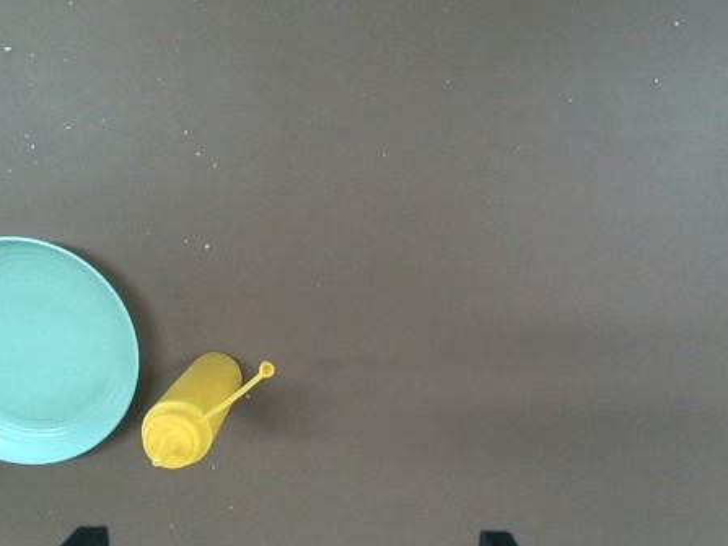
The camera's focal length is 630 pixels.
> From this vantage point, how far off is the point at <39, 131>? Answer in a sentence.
The camera is 51.8 centimetres from the point at <39, 131>.
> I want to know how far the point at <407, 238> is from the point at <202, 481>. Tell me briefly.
~28.9 centimetres
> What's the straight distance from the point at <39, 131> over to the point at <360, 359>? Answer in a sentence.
That's roughly 33.0 centimetres.
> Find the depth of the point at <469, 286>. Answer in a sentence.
Its depth is about 55.1 centimetres.
